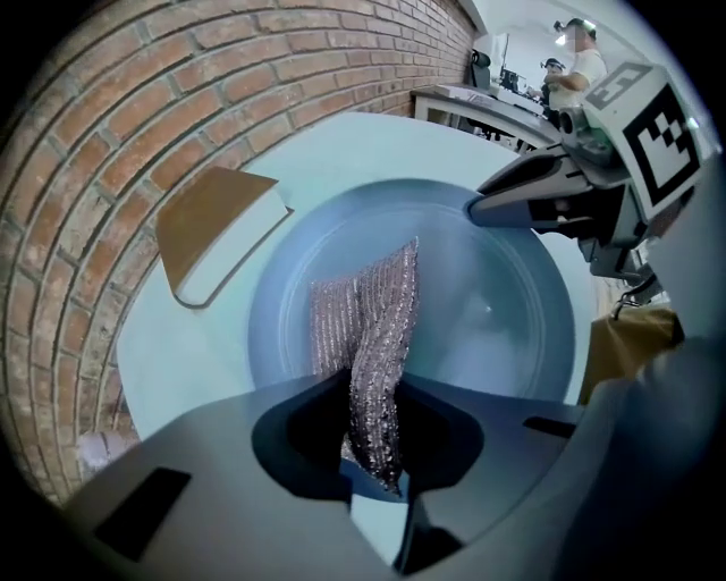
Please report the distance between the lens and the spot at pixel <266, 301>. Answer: It's about 12.2 centimeters away.
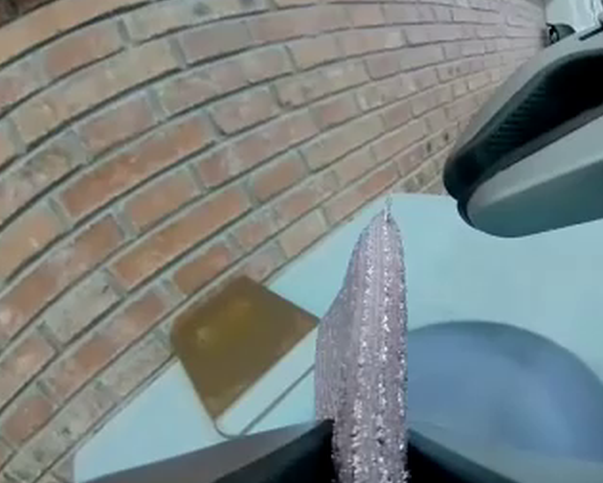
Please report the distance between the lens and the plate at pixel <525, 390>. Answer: It's about 17.7 centimeters away.
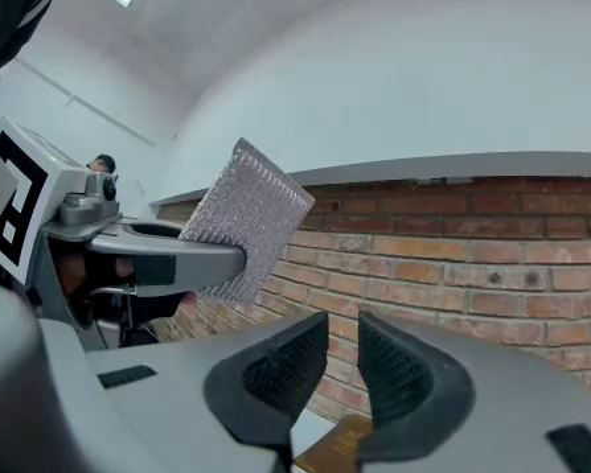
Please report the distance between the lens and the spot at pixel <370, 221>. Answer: It's about 55.4 centimeters away.
